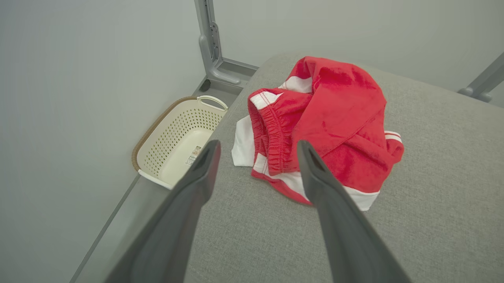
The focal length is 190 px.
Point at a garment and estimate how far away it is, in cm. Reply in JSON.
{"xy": [323, 109], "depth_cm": 22.4}
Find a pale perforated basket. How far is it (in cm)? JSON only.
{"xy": [172, 142], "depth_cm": 65.7}
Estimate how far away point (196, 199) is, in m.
0.07
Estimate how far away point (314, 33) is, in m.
0.69
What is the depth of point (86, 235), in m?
0.44
